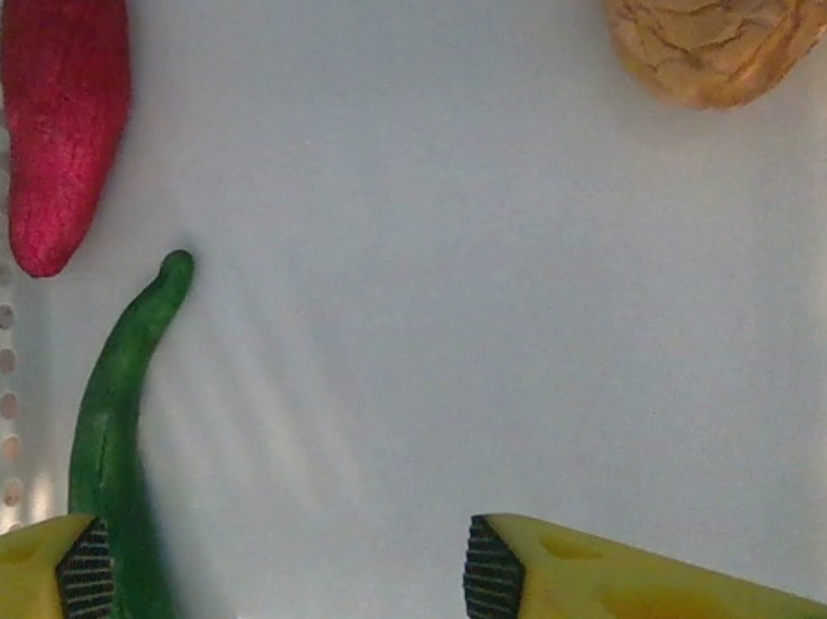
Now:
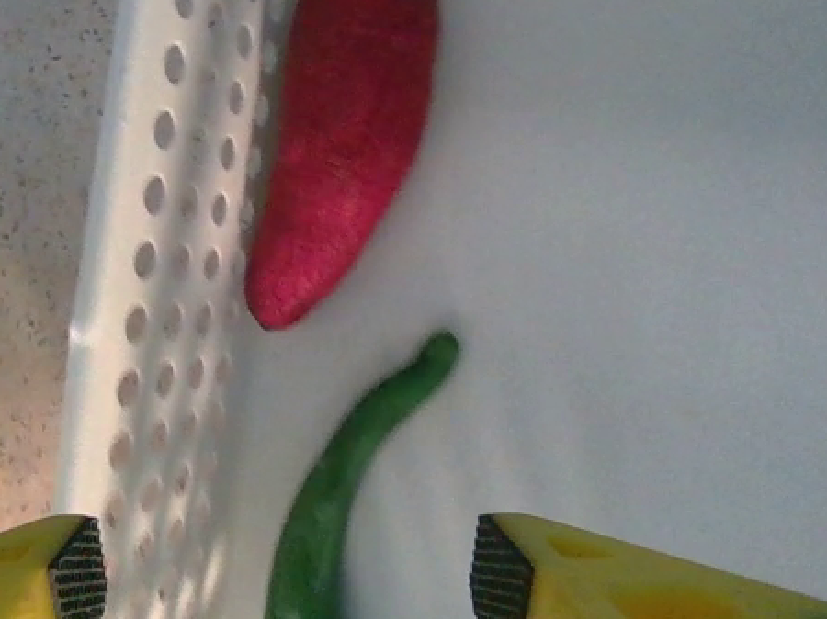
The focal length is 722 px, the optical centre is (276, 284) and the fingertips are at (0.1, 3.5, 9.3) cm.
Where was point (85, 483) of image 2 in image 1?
out of view
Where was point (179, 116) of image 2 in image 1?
out of view
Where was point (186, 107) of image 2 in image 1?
out of view
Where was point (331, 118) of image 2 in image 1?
[31, 85]
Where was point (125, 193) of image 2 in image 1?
out of view
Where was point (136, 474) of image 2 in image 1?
out of view
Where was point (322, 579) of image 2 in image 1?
[107, 481]
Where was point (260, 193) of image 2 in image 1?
[9, 163]
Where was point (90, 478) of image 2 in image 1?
out of view
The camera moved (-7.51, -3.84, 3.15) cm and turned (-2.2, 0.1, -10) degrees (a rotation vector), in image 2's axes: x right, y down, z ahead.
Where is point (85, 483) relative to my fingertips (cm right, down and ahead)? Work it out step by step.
Match in image 1: out of view, so can't triangulate
Depth ≈ 15.5 cm
Right of the camera = (x - centre x) × depth / focal length = (85 - 276) × 15.5 / 722 = -4.1 cm
Down from the camera = (y - centre y) × depth / focal length = (483 - 284) × 15.5 / 722 = 4.3 cm
Offset = (right, down, depth) - fingertips = (-4.1, 4.3, 15.5) - (0.1, 3.5, 9.3) = (-4.2, 0.8, 6.2) cm
If I closed now, would that point be between the fingertips? no
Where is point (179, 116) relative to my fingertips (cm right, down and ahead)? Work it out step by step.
Match in image 1: out of view, so can't triangulate
Depth ≈ 16.4 cm
Right of the camera = (x - centre x) × depth / focal length = (179 - 276) × 16.4 / 722 = -2.2 cm
Down from the camera = (y - centre y) × depth / focal length = (116 - 284) × 16.4 / 722 = -3.8 cm
Offset = (right, down, depth) - fingertips = (-2.2, -3.8, 16.4) - (0.1, 3.5, 9.3) = (-2.3, -7.3, 7.1) cm
If I closed now, would that point be between the fingertips? no
